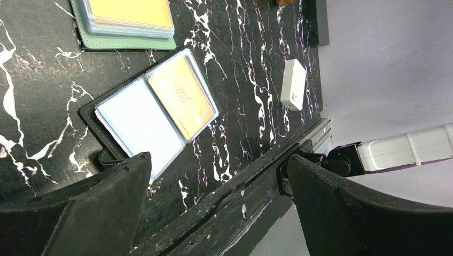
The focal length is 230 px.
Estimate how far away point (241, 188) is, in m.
0.401
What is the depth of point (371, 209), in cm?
6.7
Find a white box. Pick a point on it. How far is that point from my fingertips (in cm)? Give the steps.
Where the fingertips would meet: at (218, 157), depth ≈ 14.9 cm
White box: at (291, 96), depth ≈ 49.8 cm
Forward = object depth - fingertip depth = 49.8 - 14.9 = 34.9 cm
Right of the fingertips ≈ 15.3 cm
Down from the fingertips ≈ -9.1 cm
Straight-line distance = sqrt(forward^2 + right^2 + down^2) = sqrt(34.9^2 + 15.3^2 + (-9.1)^2) = 39.2 cm
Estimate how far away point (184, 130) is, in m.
0.275
